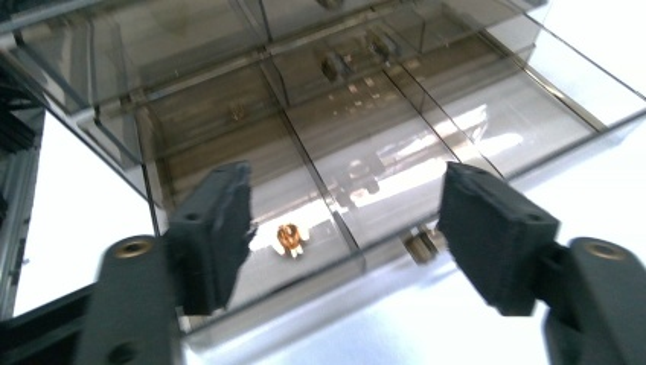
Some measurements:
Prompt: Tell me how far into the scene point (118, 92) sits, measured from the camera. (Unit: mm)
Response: around 119 mm

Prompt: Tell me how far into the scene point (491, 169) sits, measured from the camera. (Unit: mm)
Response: around 169 mm

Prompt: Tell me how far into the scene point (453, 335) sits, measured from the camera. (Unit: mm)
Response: around 131 mm

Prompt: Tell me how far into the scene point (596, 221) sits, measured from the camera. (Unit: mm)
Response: around 149 mm

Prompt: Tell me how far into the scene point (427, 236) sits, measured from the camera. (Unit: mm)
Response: around 135 mm

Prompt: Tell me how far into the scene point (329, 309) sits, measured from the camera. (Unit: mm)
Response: around 141 mm

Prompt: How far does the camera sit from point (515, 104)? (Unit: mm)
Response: around 190 mm

